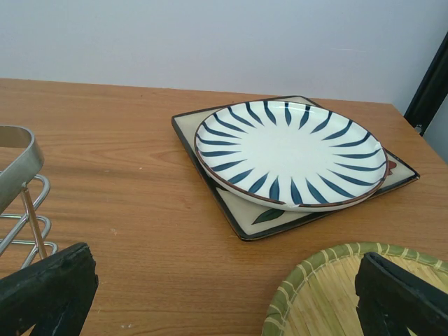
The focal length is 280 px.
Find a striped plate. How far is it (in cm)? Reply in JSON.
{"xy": [290, 157], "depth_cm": 30.0}
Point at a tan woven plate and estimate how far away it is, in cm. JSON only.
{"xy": [315, 302], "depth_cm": 17.6}
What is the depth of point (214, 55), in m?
0.433
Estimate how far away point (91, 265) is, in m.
0.093
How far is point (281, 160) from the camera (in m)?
0.295
